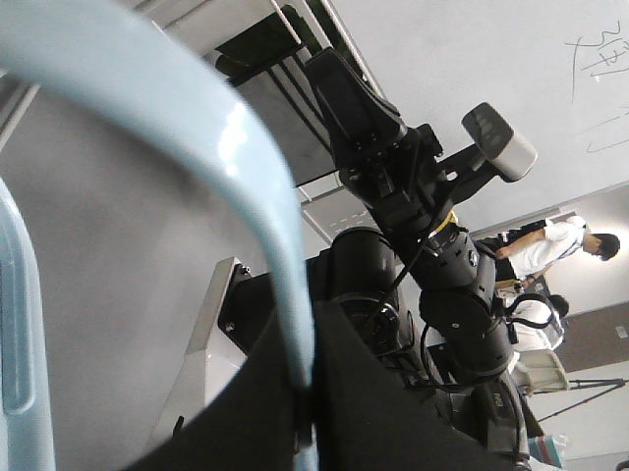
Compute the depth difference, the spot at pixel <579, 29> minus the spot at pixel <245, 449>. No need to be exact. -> The additional distance from the camera to the spot at pixel <579, 29>, beyond the spot at pixel <245, 449>, is 1024 mm.
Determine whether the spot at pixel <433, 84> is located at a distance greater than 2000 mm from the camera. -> no
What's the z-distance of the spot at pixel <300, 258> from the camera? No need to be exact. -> The spot at pixel <300, 258> lies at roughly 86 mm from the camera.
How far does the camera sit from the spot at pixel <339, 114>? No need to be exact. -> The z-distance from the camera to the spot at pixel <339, 114> is 353 mm.
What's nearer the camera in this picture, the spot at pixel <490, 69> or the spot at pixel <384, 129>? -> Between the spot at pixel <490, 69> and the spot at pixel <384, 129>, the lens is nearest to the spot at pixel <384, 129>.
